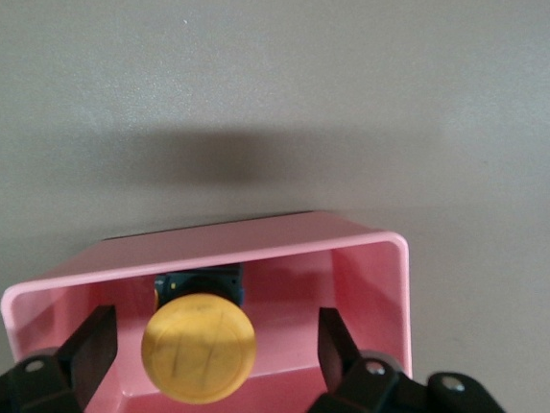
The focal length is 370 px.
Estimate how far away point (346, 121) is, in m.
0.20
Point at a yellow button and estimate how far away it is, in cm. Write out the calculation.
Position in the image: (197, 348)
Endpoints: (148, 374), (250, 323)
Size in pixels = sqrt((250 - 148)^2 + (374 - 323)^2) = 114 px
Physical size: about 3.8 cm
Distance = focal length * physical size / size in pixels = 370 * 3.8 / 114 = 12.3 cm
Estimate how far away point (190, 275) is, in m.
0.14
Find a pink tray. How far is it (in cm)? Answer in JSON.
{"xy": [225, 241], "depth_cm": 15.5}
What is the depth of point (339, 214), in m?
0.21
